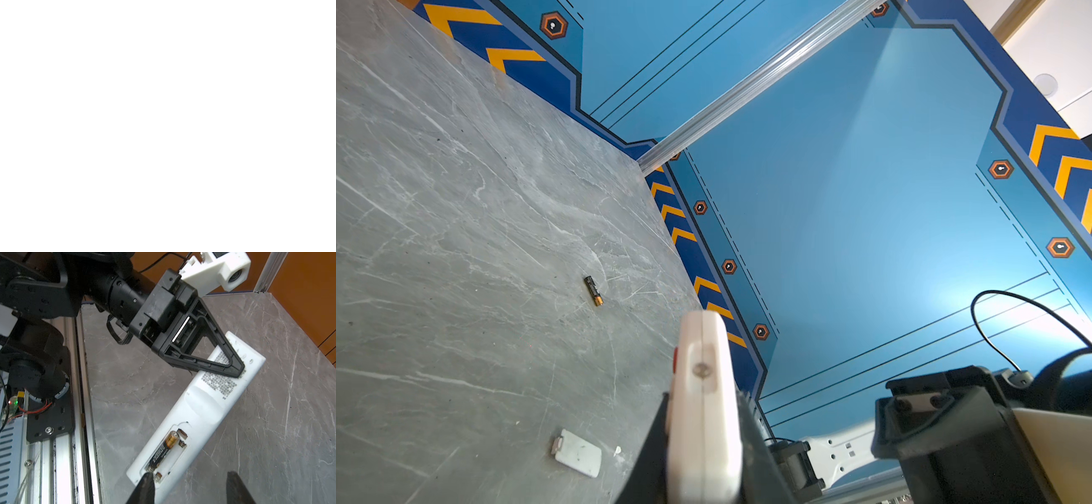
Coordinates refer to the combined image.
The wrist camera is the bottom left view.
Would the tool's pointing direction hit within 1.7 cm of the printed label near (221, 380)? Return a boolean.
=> false
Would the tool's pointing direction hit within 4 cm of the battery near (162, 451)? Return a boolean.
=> false
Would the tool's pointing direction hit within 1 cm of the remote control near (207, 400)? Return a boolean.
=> false
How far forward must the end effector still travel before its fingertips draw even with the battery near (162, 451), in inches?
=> ~2.9 in
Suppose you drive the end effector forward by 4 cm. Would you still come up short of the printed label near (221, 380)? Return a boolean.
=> true
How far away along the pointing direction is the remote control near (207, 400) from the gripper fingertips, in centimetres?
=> ~9.4 cm
